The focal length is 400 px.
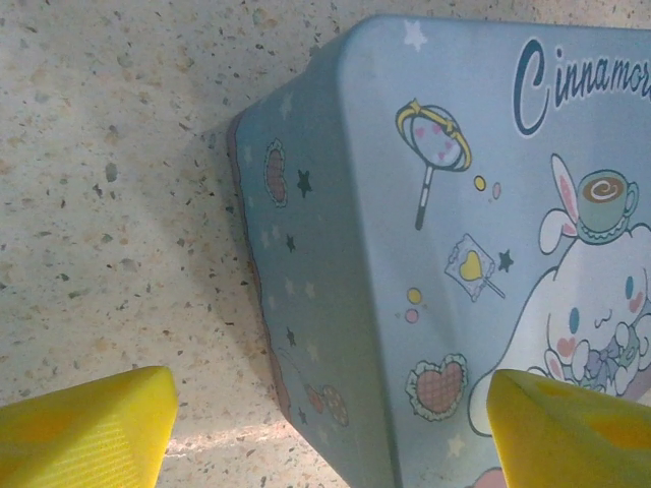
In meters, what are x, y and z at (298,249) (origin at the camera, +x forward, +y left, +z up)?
(0.103, 0.007, -0.002)

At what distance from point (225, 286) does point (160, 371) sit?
0.05 meters

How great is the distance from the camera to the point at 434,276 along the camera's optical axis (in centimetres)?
8.6

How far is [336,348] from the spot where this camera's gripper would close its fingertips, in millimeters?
10

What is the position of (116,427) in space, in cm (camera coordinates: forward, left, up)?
(7.0, 3.7, -3.3)

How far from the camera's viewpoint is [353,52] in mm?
71

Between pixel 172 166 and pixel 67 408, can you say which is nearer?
pixel 67 408

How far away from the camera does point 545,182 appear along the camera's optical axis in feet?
0.34

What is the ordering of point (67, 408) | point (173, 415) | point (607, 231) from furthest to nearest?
point (607, 231), point (173, 415), point (67, 408)

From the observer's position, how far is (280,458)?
0.507 ft

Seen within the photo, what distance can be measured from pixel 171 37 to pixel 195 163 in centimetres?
4.0

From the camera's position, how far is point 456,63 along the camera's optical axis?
8.3 centimetres

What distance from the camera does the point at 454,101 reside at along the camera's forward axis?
8.4 centimetres

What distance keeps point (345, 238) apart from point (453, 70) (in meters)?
0.04

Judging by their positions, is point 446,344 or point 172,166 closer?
point 446,344

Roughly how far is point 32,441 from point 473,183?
97 mm

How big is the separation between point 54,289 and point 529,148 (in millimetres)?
135

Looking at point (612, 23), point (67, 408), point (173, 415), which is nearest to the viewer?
point (67, 408)

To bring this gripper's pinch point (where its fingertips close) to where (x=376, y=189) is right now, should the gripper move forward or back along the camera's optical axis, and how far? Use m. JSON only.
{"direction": "back", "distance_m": 0.017}

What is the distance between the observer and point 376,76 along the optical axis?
0.241 ft

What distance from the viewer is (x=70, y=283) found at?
0.12 m

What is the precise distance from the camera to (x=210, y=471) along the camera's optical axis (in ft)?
0.46

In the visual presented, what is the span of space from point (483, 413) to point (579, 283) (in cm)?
5.2

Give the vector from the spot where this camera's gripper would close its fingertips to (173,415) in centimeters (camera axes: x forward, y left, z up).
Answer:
(0.1, 3.8, -0.7)

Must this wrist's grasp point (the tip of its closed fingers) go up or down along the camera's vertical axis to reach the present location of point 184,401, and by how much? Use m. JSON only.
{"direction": "down", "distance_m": 0.020}

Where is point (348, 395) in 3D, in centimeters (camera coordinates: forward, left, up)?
(9.6, -0.6, -3.7)

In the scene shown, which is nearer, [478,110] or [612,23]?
[478,110]
